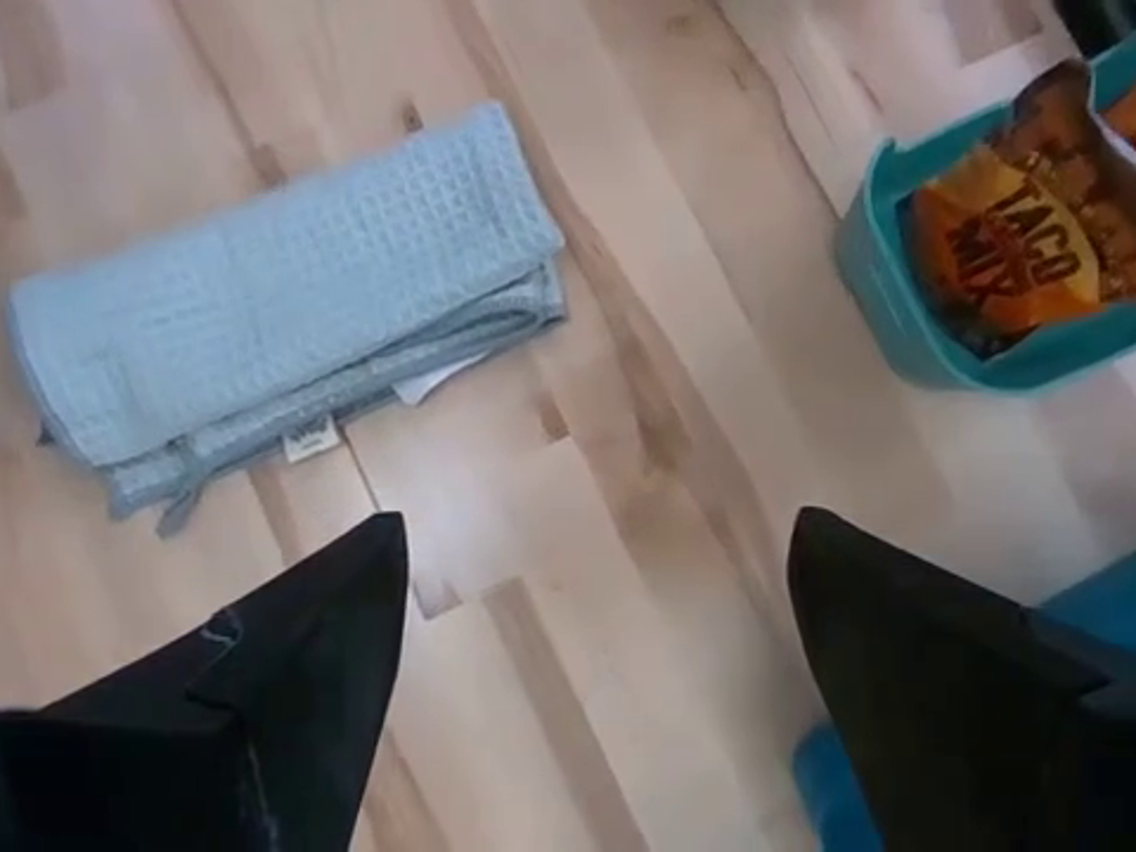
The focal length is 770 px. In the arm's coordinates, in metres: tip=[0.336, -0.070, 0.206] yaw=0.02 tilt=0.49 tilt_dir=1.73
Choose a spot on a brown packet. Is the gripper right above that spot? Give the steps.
Brown packet: at (1054, 235)
Going straight down, the gripper lands at: (607, 533)
Offset right in the image ≈ 0.140 m
Offset up in the image ≈ 0.095 m
Image right, in the arm's axes = (cos(yaw), sin(yaw)) = (cos(0.02), sin(0.02)) = (1.000, 0.020)
Image up, in the arm's axes = (-sin(yaw), cos(yaw)) = (-0.020, 1.000)
Move = offset right × image right + offset up × image up = 0.140 × (1.000, 0.020) + 0.095 × (-0.020, 1.000) = (0.138, 0.098) m
New position = tip + move = (0.336, -0.070) + (0.138, 0.098) = (0.474, 0.028) m
Distance to move = √(0.138² + 0.098²) = 0.169 m
Lined up (within 0.02 m)? 0.169 ≥ 0.02, so no
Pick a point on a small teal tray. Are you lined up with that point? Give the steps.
Small teal tray: at (1080, 344)
Going straight down, the gripper lands at: (607, 533)
Offset right in the image ≈ 0.175 m
Offset up in the image ≈ 0.072 m
Image right, in the arm's axes = (cos(yaw), sin(yaw)) = (cos(0.02), sin(0.02)) = (1.000, 0.020)
Image up, in the arm's axes = (-sin(yaw), cos(yaw)) = (-0.020, 1.000)
Move = offset right × image right + offset up × image up = 0.175 × (1.000, 0.020) + 0.072 × (-0.020, 1.000) = (0.174, 0.075) m
New position = tip + move = (0.336, -0.070) + (0.174, 0.075) = (0.510, 0.005) m
Distance to move = √(0.174² + 0.075²) = 0.189 m
Lined up (within 0.02 m)? 0.189 ≥ 0.02, so no
